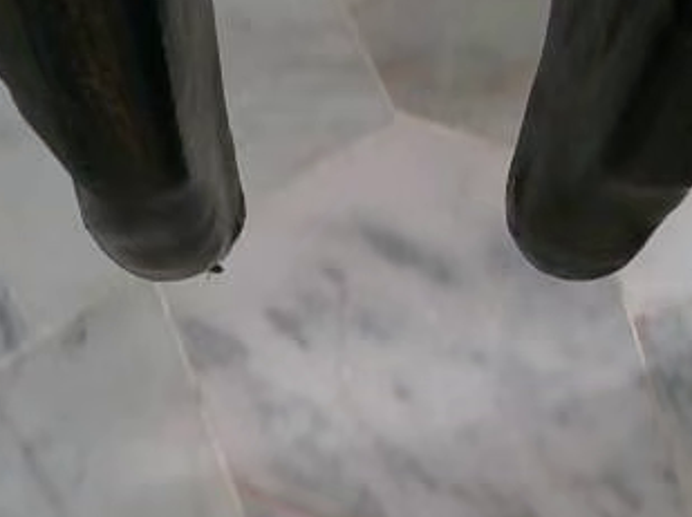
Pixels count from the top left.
<question>How far into the scene is the spot at x=681, y=166, counting from the camera, in metres?</question>
<answer>0.075 metres</answer>
<question>Camera distance of the spot at x=357, y=415, in metres?</question>
<answer>0.652 metres</answer>
<question>Find the depth of the spot at x=569, y=267. I need it in metres.</question>
<answer>0.100 metres</answer>
<question>Any idea how far the spot at x=341, y=356 is from the spot at x=399, y=207, in metres?</question>
<answer>0.118 metres</answer>
<question>camera to the spot at x=52, y=139 distance pls
I need it in metres.</question>
<answer>0.070 metres</answer>
